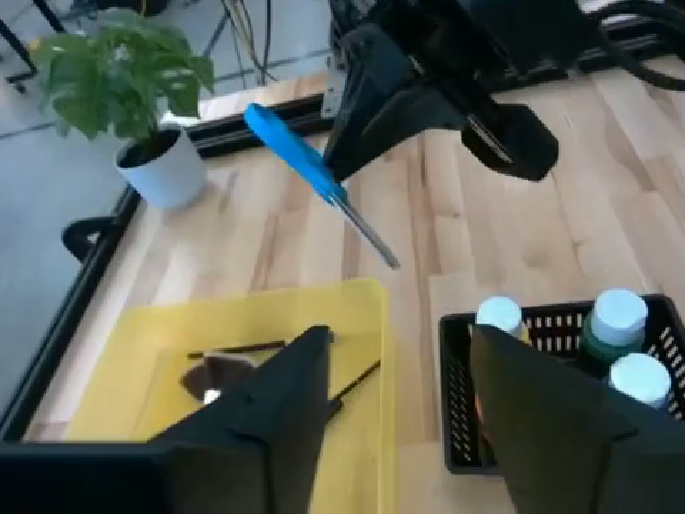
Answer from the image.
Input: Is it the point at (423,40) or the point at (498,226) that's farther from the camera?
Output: the point at (498,226)
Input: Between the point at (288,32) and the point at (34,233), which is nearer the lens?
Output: the point at (34,233)
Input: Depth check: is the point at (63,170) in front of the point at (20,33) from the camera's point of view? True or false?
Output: true
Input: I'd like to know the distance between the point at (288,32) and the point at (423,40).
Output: about 313cm
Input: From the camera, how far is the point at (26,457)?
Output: about 4cm
